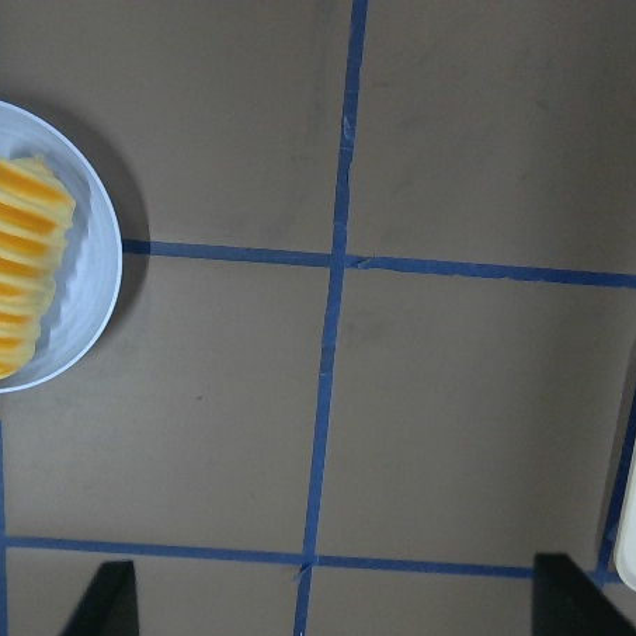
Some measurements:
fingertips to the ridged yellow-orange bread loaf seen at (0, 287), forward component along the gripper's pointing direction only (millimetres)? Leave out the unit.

272

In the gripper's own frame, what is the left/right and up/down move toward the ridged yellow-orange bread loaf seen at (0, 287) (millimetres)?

left 196 / up 60

